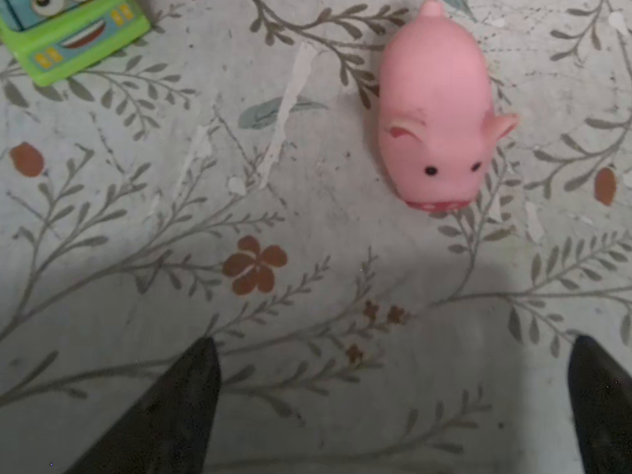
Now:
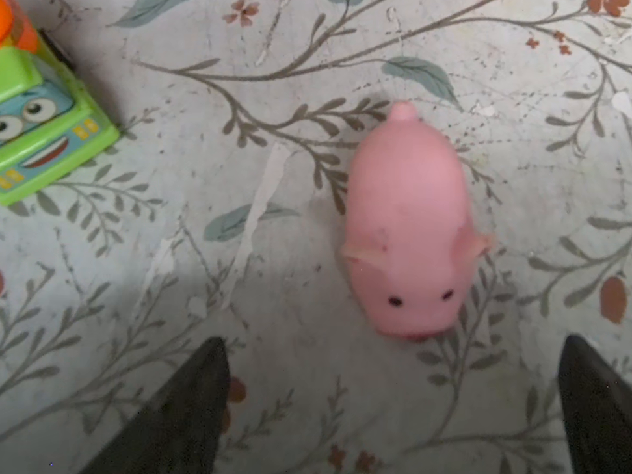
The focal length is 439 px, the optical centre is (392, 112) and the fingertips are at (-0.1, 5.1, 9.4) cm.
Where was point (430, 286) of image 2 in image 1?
[462, 157]
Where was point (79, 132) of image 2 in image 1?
[115, 17]
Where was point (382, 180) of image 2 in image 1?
[417, 66]
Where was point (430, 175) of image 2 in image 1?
[460, 64]
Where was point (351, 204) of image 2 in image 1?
[386, 90]
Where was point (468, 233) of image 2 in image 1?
[494, 116]
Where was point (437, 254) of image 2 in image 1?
[469, 131]
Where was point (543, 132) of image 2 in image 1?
[548, 43]
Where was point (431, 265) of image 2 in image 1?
[464, 140]
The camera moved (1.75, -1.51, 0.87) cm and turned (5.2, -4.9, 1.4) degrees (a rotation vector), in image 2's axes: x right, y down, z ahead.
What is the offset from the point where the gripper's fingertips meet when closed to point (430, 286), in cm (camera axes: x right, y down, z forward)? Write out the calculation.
Same point in image 1: (462, 157)
Lens distortion: small, but non-square pixels can throw off triangulation
Depth: about 9.1 cm
Right of the camera: about 0.8 cm
Down from the camera: about 3.4 cm
From the fingertips = (right, down, depth) - fingertips = (0.8, 3.4, 9.1) - (-0.1, 5.1, 9.4) = (0.9, -1.7, -0.3) cm
Between the fingers? maybe
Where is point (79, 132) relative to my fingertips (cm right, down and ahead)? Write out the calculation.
Same point in image 1: (115, 17)
Lens distortion: small
With the camera's turn undone = (115, 17) rotated by (-5.2, 4.9, -1.4) degrees = (167, 67)
Shift in x = 167 - 79 = 88 px
Pixels from centre = 167 - 392 = -225 px
Depth = (focal length * move right - pixels from centre * move ahead) / shift = (439 * 1.75 - (-225) * 0.87) / 88 = (768.25 - (-195.75)) / 88 = 964 / 88 = 11.0 cm
Right of the camera = (x - centre x) * depth / focal length = (79 - 392) * 11.0 / 439 = -7.8 cm
Down from the camera = (y - centre y) * depth / focal length = (132 - 112) * 11.0 / 439 = 0.5 cm
From the fingertips = (right, down, depth) - fingertips = (-7.8, 0.5, 11.0) - (-0.1, 5.1, 9.4) = (-7.7, -4.6, 1.6) cm
Between the fingers? no
